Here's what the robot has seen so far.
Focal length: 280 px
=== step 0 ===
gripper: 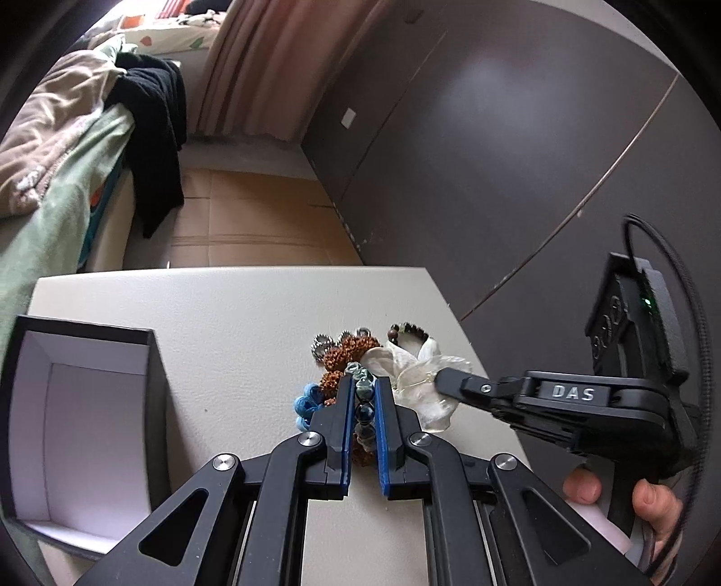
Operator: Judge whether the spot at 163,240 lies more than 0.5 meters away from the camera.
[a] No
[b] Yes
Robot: [b] Yes
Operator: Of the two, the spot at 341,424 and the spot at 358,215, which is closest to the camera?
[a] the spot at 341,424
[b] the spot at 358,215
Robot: [a] the spot at 341,424
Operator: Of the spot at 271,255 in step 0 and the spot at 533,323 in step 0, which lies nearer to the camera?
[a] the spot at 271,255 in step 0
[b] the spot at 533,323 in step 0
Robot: [b] the spot at 533,323 in step 0
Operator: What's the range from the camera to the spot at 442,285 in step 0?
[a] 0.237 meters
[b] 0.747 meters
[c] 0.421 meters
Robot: [b] 0.747 meters
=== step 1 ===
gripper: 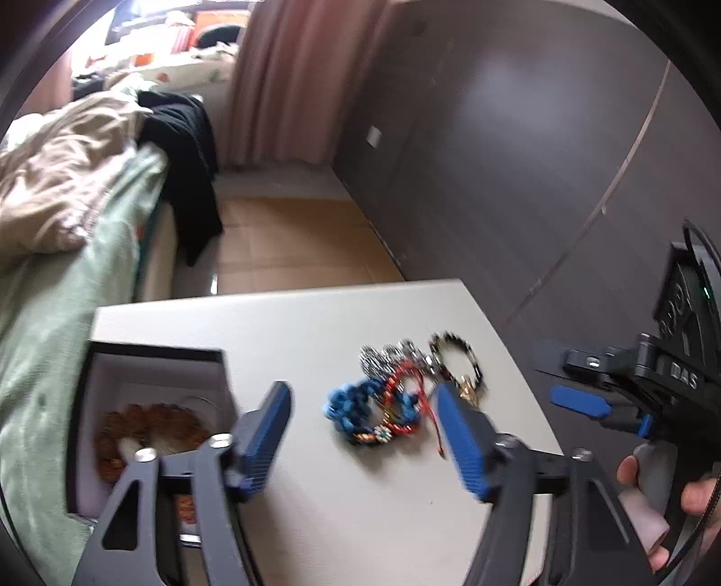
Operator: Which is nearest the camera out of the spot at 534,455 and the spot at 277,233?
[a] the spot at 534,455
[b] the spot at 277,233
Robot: [a] the spot at 534,455
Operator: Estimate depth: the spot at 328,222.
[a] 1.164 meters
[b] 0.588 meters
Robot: [a] 1.164 meters
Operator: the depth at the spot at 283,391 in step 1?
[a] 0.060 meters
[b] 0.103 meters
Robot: [b] 0.103 meters
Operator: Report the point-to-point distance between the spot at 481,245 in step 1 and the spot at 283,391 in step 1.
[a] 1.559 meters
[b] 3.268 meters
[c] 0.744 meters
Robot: [c] 0.744 meters
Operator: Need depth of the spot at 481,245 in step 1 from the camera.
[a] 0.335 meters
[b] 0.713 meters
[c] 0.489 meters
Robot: [b] 0.713 meters
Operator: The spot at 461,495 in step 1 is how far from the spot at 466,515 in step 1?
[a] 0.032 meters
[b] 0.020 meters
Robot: [b] 0.020 meters
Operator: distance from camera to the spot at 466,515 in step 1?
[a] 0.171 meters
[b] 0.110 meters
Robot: [a] 0.171 meters
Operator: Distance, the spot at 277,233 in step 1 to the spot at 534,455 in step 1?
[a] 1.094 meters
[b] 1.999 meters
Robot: [a] 1.094 meters
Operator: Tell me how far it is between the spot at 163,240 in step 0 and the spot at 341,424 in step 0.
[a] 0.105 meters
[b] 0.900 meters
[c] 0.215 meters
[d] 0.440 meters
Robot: [b] 0.900 meters
